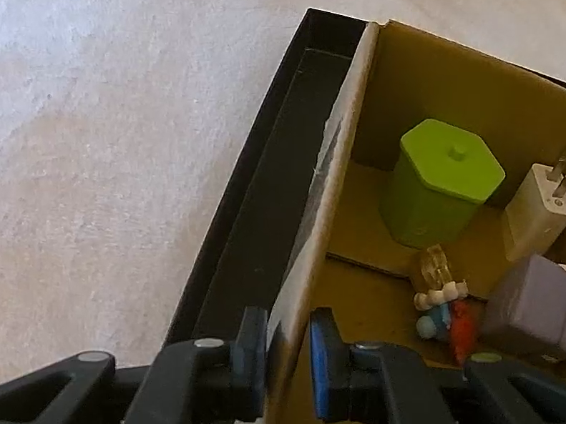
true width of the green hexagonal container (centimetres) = 4.2
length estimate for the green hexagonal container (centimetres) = 6.1
